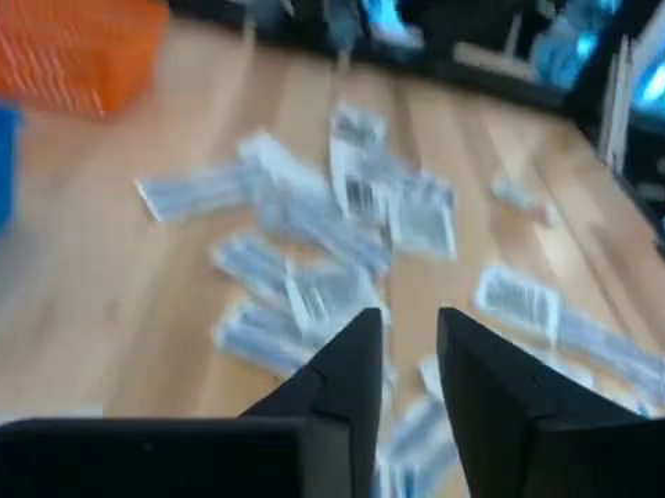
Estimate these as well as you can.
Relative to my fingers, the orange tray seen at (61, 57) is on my left.
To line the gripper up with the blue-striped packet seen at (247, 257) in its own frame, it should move 8.4 cm left and 3.7 cm down.
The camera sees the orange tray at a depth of 29.2 cm.
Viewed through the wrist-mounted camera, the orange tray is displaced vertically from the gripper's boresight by 7.7 cm up.
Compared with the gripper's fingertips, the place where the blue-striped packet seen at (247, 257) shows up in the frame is higher.
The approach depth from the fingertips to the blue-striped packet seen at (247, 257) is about 15.1 cm.
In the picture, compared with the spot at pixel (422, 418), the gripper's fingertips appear higher.
